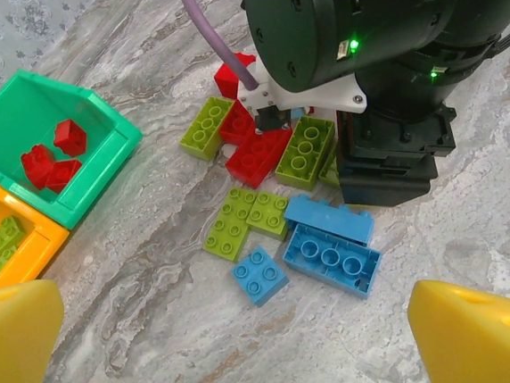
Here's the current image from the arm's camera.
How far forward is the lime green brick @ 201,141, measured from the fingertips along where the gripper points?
Around 26 centimetres forward.
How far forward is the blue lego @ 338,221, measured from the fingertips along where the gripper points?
Around 15 centimetres forward.
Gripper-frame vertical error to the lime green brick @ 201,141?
The up/down offset of the lime green brick @ 201,141 from the tool axis, in the gripper's own frame, is 5 centimetres down.
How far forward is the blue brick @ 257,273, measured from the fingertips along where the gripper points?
Around 14 centimetres forward.
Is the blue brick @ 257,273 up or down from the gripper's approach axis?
In the end effector's frame, the vertical direction toward the blue brick @ 257,273 is down.
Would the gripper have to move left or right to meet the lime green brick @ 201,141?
I'd say left.
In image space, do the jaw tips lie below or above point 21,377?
In the image, the jaw tips are above point 21,377.
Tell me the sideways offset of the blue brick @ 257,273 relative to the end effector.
2 centimetres right to line up with the blue brick @ 257,273.
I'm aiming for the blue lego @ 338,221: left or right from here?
I'd say right.
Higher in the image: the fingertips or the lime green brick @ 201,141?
The lime green brick @ 201,141 is higher in the image.
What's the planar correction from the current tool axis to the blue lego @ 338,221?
To line the gripper up with the blue lego @ 338,221 in its own frame, it should move 8 centimetres right and 7 centimetres down.
